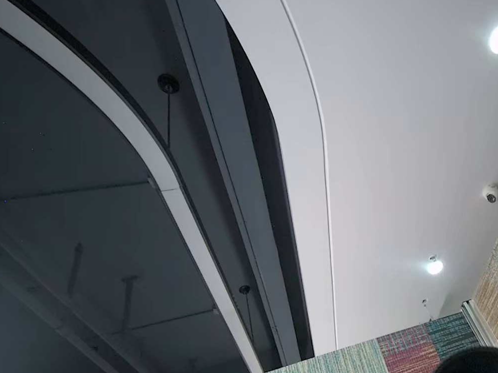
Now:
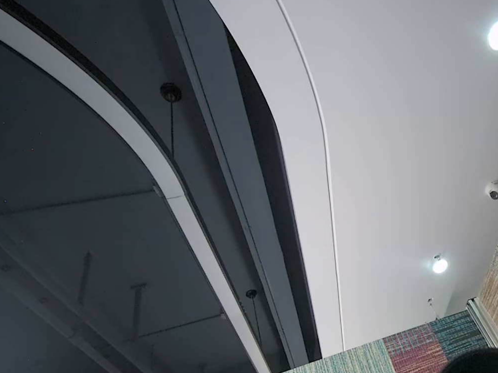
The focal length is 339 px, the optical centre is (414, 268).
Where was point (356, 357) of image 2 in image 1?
[349, 356]
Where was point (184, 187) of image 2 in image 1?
[179, 180]
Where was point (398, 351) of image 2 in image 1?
[391, 351]
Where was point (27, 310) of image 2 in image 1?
[14, 300]
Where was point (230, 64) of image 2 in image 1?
[230, 57]
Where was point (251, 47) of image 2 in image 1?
[251, 41]
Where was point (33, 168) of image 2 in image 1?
[25, 155]
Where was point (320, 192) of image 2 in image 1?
[317, 190]
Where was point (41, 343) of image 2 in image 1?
[28, 333]
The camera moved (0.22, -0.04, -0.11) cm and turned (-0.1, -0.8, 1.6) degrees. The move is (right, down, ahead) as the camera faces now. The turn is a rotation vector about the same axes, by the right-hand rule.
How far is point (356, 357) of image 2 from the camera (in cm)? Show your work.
Match in image 1: (349, 356)
Lens distortion: small, but non-square pixels can throw off triangulation
Depth: about 87.9 cm
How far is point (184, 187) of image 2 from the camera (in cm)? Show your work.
Match in image 1: (179, 180)
Lens distortion: small, but non-square pixels can throw off triangulation
Depth: about 154.7 cm
